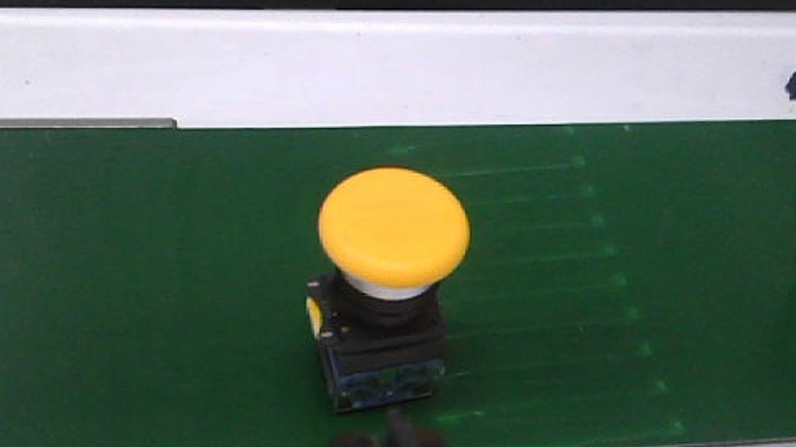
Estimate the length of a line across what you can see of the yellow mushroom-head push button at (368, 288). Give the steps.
Physical size: about 4.1 cm
Endpoints: (310, 280), (438, 299)
Size in the image = sqrt((438 - 310)^2 + (299 - 280)^2) = 129 px
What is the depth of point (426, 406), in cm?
25.9
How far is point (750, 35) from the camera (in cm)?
50.6
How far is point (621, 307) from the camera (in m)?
0.289
